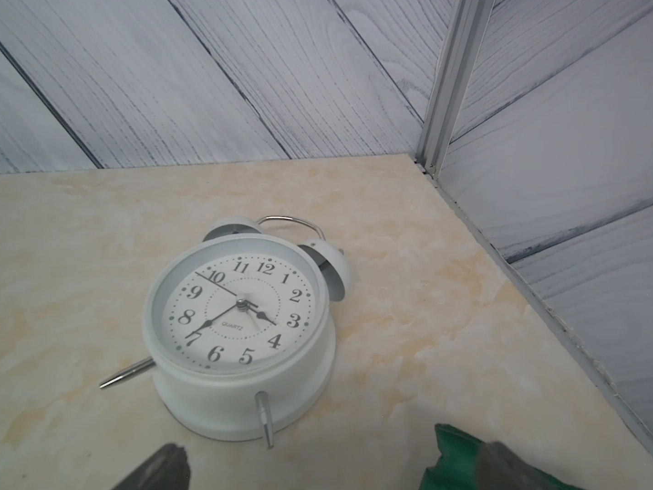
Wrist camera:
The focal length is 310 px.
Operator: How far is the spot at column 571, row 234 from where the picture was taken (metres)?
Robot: 0.281 m
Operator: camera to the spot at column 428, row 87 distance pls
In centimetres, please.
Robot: 41.7 cm
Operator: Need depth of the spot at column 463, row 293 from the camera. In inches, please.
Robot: 9.8 in
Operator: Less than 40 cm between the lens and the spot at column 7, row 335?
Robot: Yes
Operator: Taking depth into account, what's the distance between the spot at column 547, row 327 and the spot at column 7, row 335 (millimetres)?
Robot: 398 mm
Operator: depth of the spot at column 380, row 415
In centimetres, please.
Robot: 17.5 cm
